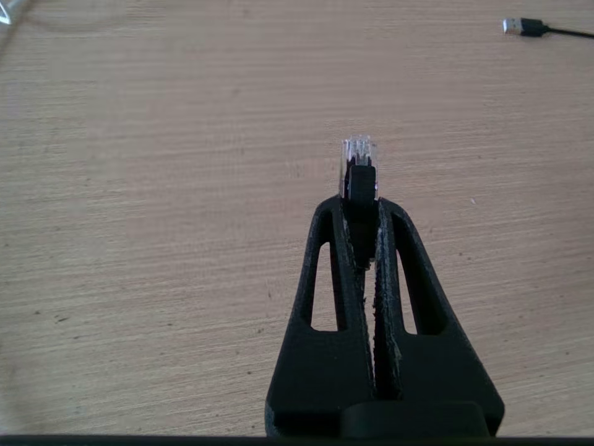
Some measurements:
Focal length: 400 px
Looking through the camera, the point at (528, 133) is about 0.259m away.
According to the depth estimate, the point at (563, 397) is 0.203m from the camera.
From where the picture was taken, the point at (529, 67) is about 0.279m away.
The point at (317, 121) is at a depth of 0.251m.
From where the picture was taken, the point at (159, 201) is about 0.228m away.
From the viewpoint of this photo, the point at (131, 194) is 0.229m away.
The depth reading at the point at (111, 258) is 0.217m.
